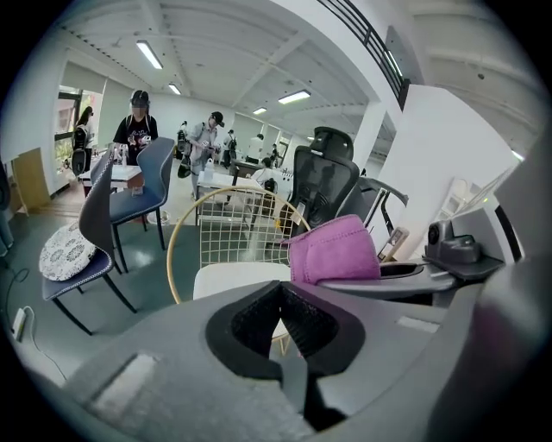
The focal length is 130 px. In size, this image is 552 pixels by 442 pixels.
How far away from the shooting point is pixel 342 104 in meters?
2.291

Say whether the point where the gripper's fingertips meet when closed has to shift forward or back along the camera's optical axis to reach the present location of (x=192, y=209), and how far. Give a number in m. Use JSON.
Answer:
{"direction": "forward", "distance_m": 0.242}

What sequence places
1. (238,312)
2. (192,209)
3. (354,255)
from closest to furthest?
(238,312), (354,255), (192,209)

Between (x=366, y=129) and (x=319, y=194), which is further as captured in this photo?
(x=366, y=129)

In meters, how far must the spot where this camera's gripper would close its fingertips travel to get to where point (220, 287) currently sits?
0.369

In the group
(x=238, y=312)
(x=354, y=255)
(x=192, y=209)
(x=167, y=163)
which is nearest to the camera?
(x=238, y=312)

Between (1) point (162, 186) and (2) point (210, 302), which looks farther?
(1) point (162, 186)

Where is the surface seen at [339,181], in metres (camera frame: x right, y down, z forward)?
(0.345, -0.208, 0.684)

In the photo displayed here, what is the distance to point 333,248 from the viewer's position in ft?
0.363

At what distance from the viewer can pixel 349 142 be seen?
603 mm

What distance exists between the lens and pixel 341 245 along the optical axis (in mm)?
109

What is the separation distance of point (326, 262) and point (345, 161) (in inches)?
26.88

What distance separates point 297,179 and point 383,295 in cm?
99.3

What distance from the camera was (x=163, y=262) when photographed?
746mm

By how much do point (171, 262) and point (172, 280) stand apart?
0.153 feet

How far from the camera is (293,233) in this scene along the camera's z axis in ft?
3.213

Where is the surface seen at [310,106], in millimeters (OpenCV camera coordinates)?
(954, -3288, 3070)

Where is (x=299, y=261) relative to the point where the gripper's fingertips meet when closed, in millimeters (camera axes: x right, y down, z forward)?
(12, -13, 9)

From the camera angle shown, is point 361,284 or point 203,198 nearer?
point 361,284

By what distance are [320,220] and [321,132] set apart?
1.880 feet

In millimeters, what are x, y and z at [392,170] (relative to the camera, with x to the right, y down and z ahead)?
(2206, -933, 1971)

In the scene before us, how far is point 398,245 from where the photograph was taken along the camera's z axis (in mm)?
1507

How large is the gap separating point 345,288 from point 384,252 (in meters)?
2.194

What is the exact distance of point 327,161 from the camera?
2.291ft

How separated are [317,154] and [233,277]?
759 millimetres

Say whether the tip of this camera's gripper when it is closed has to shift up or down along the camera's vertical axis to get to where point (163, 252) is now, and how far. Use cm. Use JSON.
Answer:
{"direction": "down", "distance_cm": 21.4}

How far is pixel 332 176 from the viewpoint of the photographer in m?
0.708
